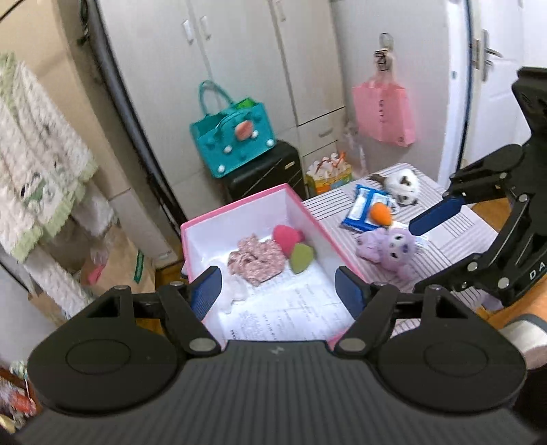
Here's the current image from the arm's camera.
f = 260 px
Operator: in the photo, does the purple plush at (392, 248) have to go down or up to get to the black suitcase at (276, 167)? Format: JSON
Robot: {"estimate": "up"}
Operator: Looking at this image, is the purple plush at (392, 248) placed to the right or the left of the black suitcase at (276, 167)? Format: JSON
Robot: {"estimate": "right"}
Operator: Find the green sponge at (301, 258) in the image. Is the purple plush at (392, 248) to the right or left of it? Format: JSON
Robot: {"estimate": "right"}
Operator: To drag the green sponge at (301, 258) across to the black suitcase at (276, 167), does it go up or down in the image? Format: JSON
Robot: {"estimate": "up"}
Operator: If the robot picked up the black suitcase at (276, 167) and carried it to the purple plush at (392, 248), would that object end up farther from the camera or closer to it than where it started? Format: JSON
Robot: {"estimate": "closer"}
